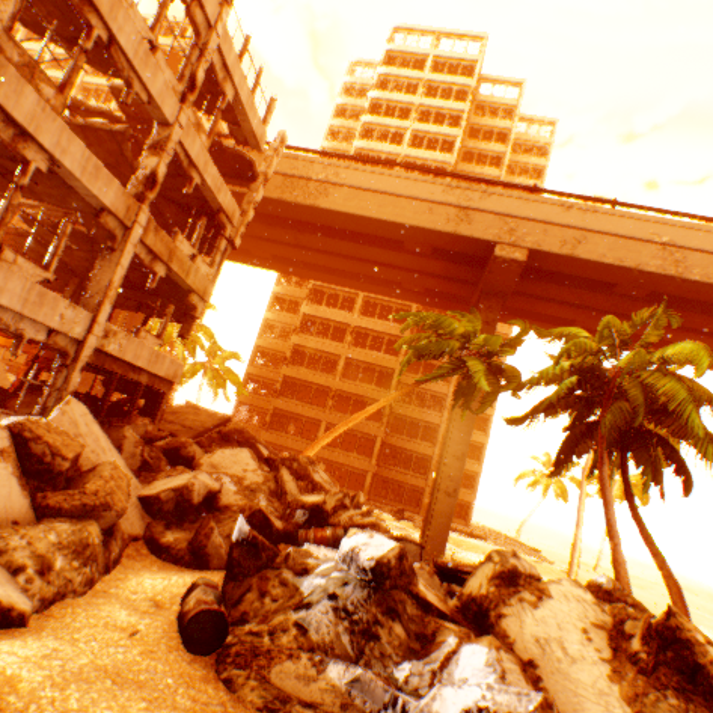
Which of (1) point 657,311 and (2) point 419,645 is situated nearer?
(2) point 419,645

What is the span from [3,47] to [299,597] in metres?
9.77

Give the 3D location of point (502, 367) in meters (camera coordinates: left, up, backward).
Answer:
(-5.97, -0.43, -20.30)

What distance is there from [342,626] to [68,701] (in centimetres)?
319

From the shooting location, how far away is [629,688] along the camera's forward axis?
5766 millimetres

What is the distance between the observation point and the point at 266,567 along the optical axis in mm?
7002

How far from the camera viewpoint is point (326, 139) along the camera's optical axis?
54756 mm

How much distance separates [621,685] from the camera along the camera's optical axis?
5793mm

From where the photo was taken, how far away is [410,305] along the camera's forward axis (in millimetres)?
43622

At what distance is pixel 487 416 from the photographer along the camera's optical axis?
50804mm

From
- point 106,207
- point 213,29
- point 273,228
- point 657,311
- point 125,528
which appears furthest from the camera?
point 273,228

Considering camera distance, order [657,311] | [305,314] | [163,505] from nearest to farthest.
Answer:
[163,505]
[657,311]
[305,314]

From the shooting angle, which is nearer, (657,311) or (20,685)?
(20,685)

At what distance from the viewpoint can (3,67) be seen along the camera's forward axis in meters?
7.57

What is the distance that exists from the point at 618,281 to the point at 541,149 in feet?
130

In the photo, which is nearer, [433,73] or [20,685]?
[20,685]

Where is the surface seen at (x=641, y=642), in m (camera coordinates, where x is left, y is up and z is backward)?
(-3.49, -3.53, -6.16)

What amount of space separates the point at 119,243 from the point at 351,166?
734 inches

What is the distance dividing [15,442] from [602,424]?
17.4 metres

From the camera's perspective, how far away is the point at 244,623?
6.08 m

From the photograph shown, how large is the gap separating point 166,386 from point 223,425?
15.3 ft

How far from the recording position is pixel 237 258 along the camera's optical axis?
38.7 m

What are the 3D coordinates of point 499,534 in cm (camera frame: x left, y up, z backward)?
(-1541, -1934, -5351)
